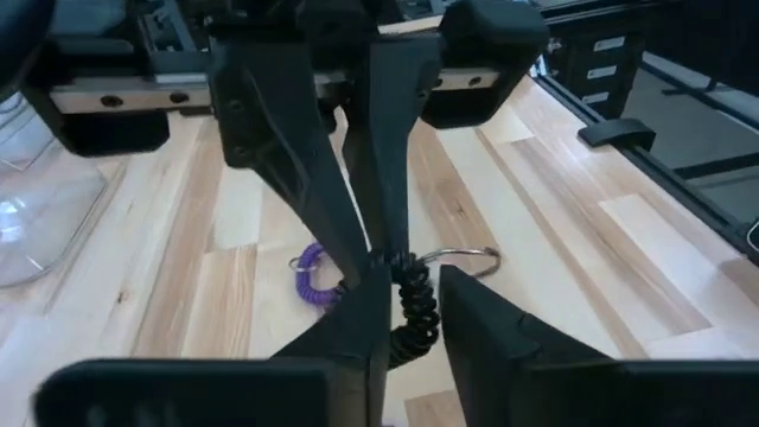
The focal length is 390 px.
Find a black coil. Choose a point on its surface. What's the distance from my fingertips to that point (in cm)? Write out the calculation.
Where the fingertips would meet: pixel (417, 284), depth: about 11.0 cm
Black coil: pixel (415, 337), depth: about 10.3 cm
Ahead = object depth - fingertip depth = 10.3 - 11.0 = -0.7 cm
Right of the fingertips: about -0.1 cm
Down from the fingertips: about 1.3 cm
Straight-line distance = sqrt(ahead^2 + right^2 + down^2) = sqrt((-0.7)^2 + (-0.1)^2 + 1.3^2) = 1.5 cm
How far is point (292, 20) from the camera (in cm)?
13.3
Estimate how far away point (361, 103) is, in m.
0.14
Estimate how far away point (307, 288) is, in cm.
25.8
